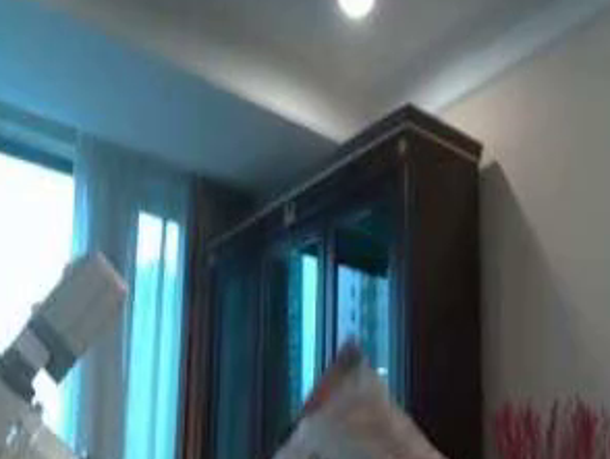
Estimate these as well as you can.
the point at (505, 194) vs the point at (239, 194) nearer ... point at (505, 194)
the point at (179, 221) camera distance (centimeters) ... 396
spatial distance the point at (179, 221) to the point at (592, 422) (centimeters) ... 251
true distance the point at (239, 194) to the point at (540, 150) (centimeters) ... 198
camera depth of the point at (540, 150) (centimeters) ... 258
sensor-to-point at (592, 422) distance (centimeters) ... 215
